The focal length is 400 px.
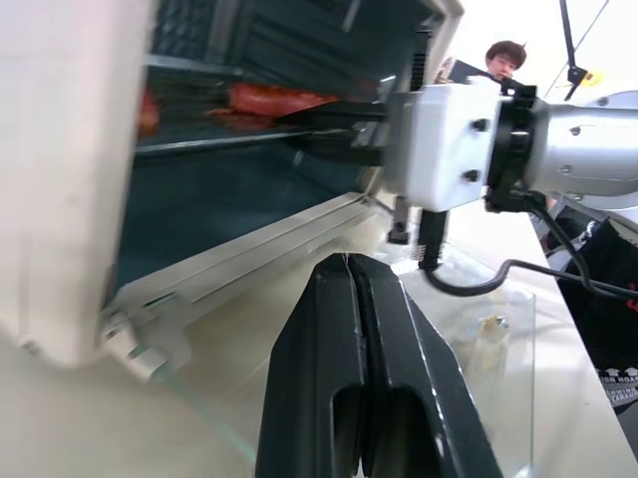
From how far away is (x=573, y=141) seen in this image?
183mm

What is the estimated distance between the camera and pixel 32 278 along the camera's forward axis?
0.389ft

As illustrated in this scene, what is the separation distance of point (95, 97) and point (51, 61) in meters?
0.012

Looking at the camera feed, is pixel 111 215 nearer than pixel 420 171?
Yes

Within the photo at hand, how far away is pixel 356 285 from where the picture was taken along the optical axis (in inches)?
3.10

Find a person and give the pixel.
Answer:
(506, 60)

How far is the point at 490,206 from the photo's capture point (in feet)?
0.707

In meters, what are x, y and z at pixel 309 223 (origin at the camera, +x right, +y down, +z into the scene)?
(-0.006, -0.011, 0.252)

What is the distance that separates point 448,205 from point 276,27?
286mm

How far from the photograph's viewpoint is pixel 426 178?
17.0cm

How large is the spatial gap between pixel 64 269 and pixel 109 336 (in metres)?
0.032

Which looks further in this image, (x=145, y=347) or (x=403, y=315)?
(x=145, y=347)

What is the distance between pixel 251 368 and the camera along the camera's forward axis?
0.195m

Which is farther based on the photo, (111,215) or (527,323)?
(527,323)

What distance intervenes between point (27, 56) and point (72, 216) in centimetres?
4.0

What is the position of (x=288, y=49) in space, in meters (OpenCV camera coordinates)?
(-0.028, -0.182, 0.369)

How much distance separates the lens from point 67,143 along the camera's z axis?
0.096m

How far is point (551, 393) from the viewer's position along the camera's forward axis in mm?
279
